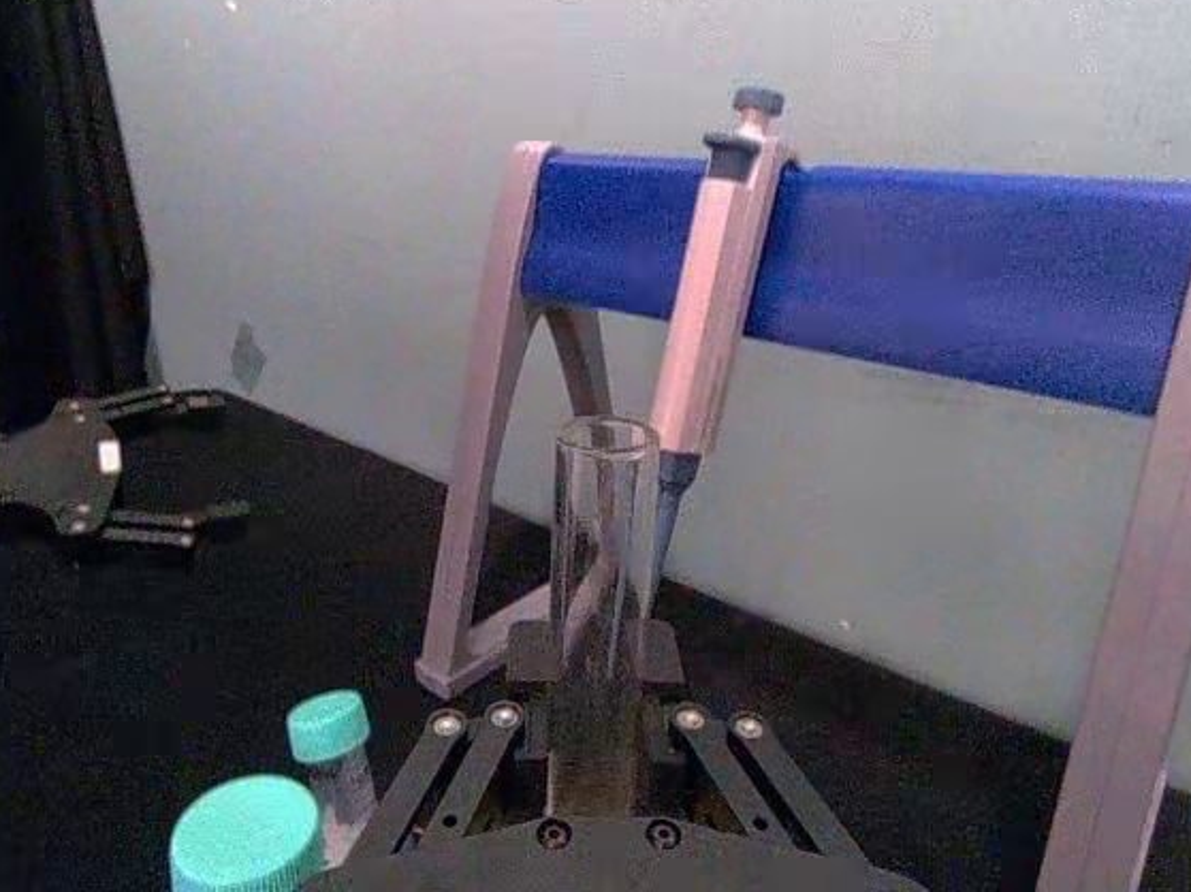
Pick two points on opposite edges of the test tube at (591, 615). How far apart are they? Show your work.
Physical size ~ 1.5 cm
Edges: (550, 614), (640, 617)
Size in the image = sqrt((640 - 550)**2 + (617 - 614)**2) = 90 px
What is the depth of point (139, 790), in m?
0.369
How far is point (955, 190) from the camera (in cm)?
27.8
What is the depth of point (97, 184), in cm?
90.6
